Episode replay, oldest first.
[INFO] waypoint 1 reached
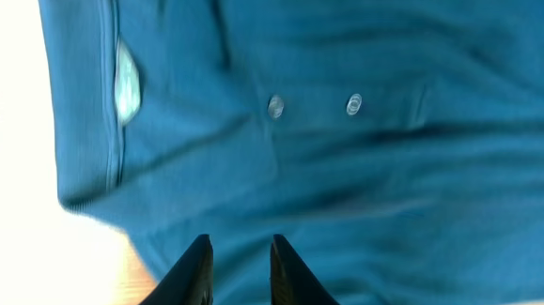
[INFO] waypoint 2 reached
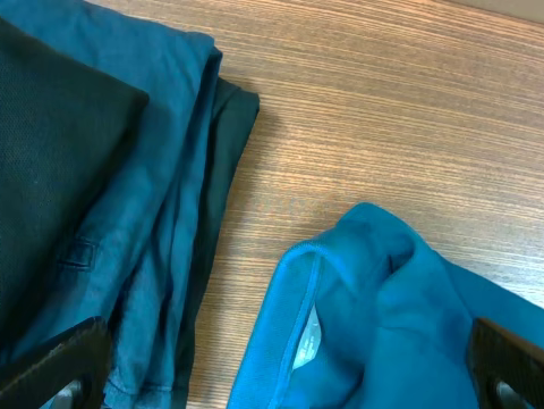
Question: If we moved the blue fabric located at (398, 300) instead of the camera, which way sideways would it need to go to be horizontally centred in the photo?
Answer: left

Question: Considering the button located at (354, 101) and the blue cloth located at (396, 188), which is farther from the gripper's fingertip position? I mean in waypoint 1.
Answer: the blue cloth

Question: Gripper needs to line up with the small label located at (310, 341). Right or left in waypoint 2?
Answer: right

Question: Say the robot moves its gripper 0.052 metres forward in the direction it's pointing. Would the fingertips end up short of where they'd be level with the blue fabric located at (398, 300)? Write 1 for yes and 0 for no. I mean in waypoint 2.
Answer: 1

